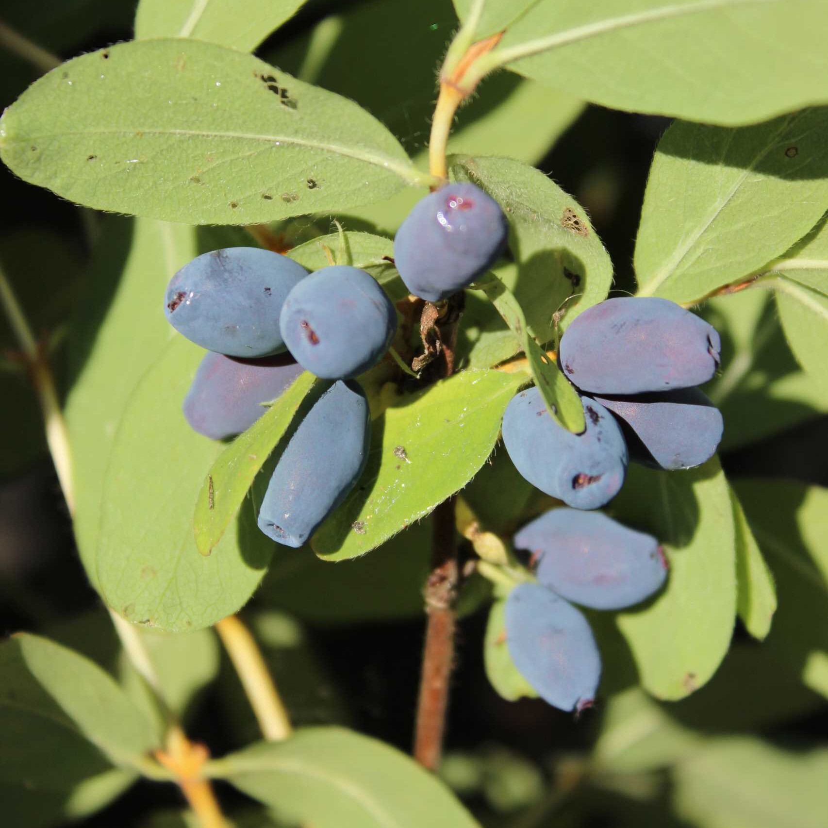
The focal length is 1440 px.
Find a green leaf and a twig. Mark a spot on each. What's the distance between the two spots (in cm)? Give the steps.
Green leaf: pixel (115, 350), depth ≈ 17.2 cm
Twig: pixel (255, 678), depth ≈ 18.6 cm
Offset across the image ≈ 4.5 cm
Depth offset = 18.6 - 17.2 = 1.4 cm
Total distance = √(offset across the image² + depth offset²) = √(4.5² + 1.4²) = 4.7 cm
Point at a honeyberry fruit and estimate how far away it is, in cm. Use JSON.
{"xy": [318, 465], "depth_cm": 13.0}
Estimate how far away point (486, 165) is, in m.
0.132
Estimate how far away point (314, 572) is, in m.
0.199
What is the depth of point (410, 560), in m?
0.190
